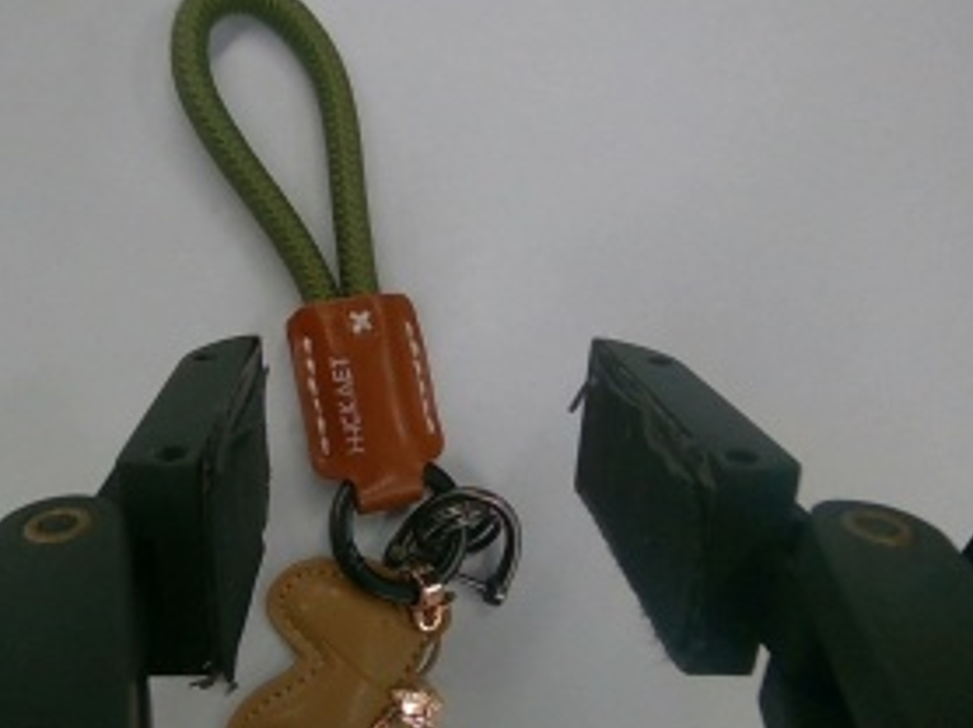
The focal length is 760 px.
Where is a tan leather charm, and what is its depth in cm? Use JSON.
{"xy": [376, 435], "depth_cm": 14.1}
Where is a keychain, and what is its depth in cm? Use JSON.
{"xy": [344, 715], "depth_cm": 14.4}
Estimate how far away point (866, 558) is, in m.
0.069
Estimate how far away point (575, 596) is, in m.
0.162
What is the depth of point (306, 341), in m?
0.140
